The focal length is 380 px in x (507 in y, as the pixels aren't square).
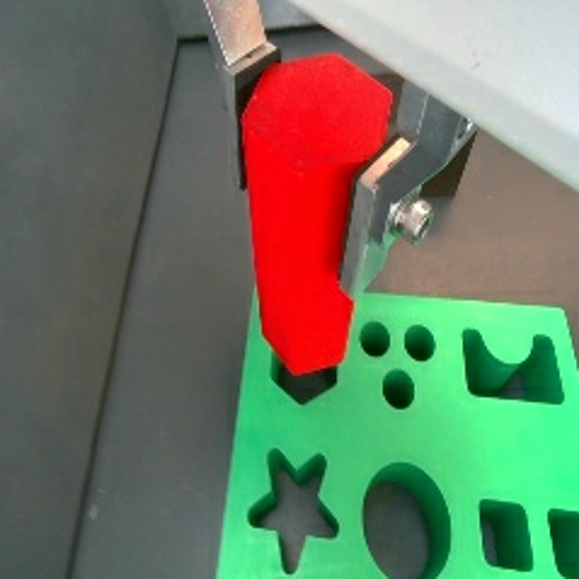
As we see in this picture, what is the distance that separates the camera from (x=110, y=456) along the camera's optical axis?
0.998 feet

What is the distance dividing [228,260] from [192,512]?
17.4 centimetres

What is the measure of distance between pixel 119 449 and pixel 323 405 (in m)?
0.17

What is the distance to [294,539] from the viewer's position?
0.887 ft

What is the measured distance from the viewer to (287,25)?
0.50 metres

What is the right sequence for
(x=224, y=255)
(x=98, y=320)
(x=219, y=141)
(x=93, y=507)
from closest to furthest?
(x=93, y=507) < (x=98, y=320) < (x=224, y=255) < (x=219, y=141)

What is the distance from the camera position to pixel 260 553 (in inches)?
8.93

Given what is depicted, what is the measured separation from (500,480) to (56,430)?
1.033 ft

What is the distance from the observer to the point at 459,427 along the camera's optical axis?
0.820 feet

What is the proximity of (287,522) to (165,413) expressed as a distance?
121mm

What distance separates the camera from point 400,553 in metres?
0.27

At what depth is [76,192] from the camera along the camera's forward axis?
348 mm

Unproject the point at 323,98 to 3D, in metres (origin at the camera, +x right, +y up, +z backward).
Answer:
(0.011, 0.048, -0.126)

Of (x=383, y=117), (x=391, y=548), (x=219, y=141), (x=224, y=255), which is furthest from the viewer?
(x=219, y=141)

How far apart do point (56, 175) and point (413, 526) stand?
371 millimetres

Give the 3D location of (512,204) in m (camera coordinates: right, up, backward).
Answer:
(0.221, 0.063, -0.380)

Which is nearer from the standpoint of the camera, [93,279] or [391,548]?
[391,548]

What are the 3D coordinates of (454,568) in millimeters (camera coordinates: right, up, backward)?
(95, -121, -219)

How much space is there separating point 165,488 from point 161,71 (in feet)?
1.23

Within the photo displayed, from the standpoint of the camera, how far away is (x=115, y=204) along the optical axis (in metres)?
0.38

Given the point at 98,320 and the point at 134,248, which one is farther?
the point at 134,248

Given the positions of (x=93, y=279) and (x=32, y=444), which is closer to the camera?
(x=32, y=444)

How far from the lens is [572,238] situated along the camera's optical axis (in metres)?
0.36
